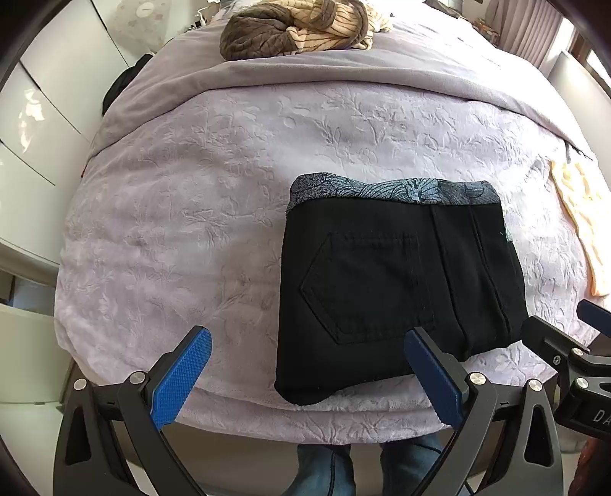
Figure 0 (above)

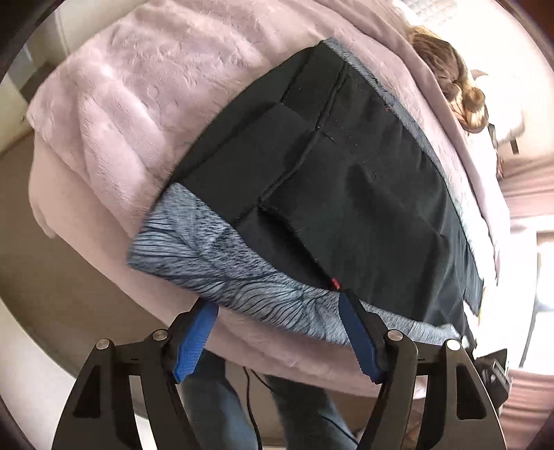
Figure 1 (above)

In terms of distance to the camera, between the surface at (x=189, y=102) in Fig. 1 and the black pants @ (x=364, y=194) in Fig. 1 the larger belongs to the black pants @ (x=364, y=194) in Fig. 1.
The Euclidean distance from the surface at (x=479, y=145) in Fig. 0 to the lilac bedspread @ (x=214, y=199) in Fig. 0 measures 18.7in.
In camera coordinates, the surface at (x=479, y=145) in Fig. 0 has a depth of 12.5in.
